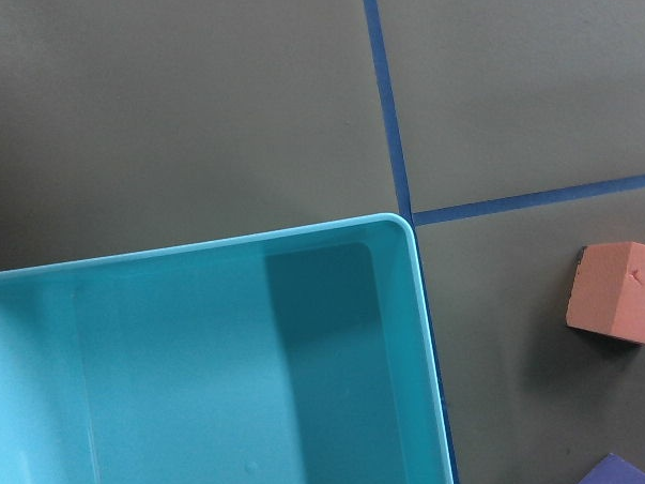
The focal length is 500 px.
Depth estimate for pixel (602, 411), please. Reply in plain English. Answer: Roughly 0.372 meters.
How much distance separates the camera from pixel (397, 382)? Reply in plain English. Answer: Pixel (397, 382) sits about 0.357 meters away.
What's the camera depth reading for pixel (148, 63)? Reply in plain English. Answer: It's 0.369 meters away.
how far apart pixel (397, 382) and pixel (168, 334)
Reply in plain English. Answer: 0.169 meters or so.
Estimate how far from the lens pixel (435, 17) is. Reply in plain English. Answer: Somewhere near 0.379 meters.
